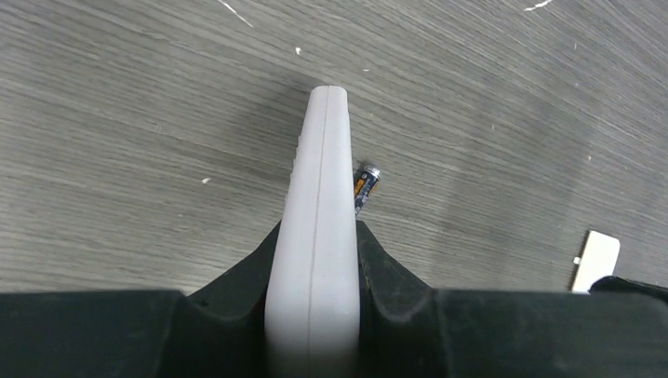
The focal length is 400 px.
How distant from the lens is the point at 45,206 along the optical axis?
0.502 feet

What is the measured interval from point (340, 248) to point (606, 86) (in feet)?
0.939

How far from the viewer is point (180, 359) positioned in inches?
1.75

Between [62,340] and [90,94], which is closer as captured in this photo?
[62,340]

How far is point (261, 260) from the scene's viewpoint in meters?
0.102

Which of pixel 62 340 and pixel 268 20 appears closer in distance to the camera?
pixel 62 340

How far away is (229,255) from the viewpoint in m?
0.187

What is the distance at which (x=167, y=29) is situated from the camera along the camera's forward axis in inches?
6.33

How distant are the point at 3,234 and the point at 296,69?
0.444 ft

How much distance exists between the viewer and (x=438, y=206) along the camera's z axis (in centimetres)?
23.4

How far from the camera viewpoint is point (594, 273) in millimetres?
303

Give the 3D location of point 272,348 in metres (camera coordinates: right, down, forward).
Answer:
(-0.011, 0.029, 0.073)

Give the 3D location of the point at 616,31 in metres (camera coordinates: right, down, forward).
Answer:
(0.195, -0.109, 0.276)

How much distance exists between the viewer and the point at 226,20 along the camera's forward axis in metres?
0.170

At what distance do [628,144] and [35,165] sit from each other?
1.207 feet

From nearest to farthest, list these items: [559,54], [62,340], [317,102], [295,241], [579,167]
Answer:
[62,340]
[295,241]
[317,102]
[559,54]
[579,167]

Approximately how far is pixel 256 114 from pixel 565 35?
0.684 feet

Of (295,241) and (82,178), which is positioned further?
(82,178)

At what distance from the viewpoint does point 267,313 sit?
7.4 centimetres

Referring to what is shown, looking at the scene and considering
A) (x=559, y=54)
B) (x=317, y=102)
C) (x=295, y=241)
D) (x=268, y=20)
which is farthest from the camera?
(x=559, y=54)

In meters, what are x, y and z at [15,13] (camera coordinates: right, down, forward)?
(-0.115, -0.063, 0.139)

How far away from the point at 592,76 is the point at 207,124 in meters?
0.256

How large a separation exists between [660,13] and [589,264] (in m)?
0.191
